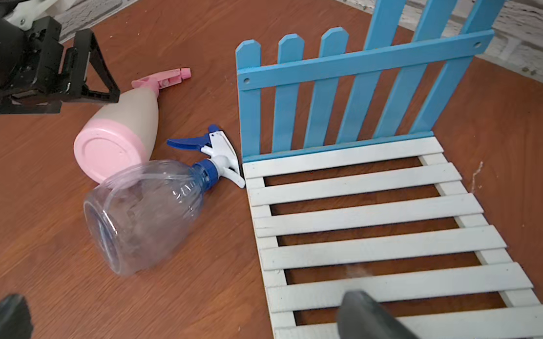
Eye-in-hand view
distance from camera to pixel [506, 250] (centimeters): 38.1
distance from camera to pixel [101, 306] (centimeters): 31.9
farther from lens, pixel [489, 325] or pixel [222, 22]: pixel [222, 22]
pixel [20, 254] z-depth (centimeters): 33.7
